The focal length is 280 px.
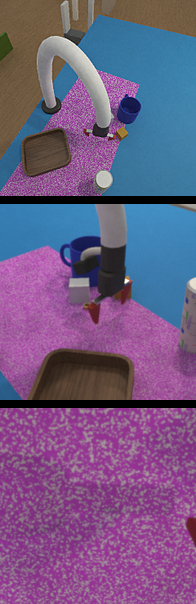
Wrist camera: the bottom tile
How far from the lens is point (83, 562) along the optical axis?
133 mm

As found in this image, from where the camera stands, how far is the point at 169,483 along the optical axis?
11.2 cm

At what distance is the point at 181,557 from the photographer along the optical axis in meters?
0.133

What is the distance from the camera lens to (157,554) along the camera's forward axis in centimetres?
13.2

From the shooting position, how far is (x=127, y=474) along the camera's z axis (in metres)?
0.109

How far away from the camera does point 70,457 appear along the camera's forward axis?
104 mm

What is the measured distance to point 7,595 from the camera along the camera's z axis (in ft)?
0.469

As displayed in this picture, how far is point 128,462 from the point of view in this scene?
10.7cm
